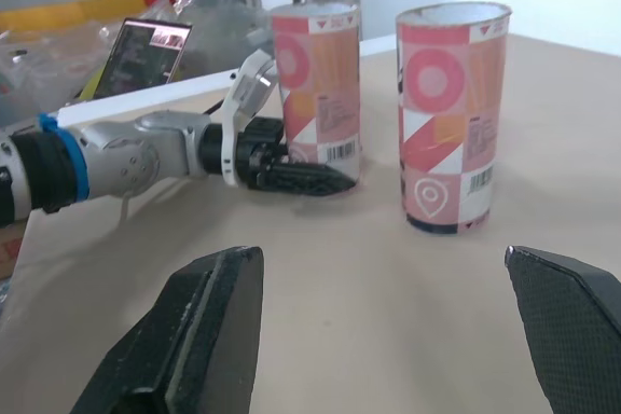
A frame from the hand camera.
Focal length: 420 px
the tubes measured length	15.6 centimeters
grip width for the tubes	6.3 centimeters
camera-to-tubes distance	25.8 centimeters
